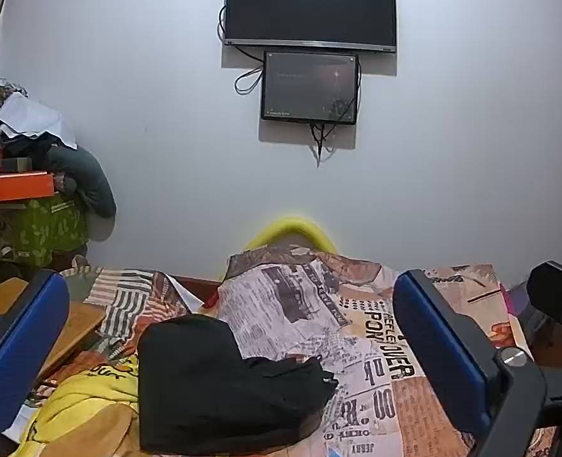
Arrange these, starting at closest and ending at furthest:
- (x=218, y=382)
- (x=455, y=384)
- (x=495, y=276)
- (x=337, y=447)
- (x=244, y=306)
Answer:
(x=455, y=384)
(x=337, y=447)
(x=218, y=382)
(x=244, y=306)
(x=495, y=276)

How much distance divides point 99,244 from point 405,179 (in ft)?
4.93

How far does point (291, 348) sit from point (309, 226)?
985mm

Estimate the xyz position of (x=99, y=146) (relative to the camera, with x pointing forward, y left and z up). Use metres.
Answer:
(1.686, 0.868, 0.378)

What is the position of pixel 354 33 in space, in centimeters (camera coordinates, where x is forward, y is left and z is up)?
(143.2, -32.3, 77.8)

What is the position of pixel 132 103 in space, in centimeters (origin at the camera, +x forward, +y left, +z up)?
(162.2, 67.6, 56.2)

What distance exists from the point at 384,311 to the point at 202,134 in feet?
3.71

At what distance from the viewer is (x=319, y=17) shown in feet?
4.66

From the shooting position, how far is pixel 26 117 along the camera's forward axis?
134.3 cm

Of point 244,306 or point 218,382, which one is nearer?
point 218,382

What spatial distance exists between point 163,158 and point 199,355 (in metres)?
1.26

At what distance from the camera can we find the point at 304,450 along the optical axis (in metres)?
0.49

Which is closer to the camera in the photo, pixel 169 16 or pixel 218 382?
pixel 218 382

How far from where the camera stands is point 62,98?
64.22 inches

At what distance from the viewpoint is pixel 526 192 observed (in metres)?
1.61

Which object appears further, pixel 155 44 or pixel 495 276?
pixel 155 44

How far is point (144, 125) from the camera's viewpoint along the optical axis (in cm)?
164.7

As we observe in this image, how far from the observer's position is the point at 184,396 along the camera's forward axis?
52.2 centimetres

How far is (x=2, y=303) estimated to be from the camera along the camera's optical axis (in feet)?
2.52

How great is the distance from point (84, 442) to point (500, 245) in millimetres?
1837

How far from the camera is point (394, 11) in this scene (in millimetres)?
1393

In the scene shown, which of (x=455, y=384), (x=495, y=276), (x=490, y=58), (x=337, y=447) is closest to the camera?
(x=455, y=384)

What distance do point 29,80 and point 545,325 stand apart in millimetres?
2823
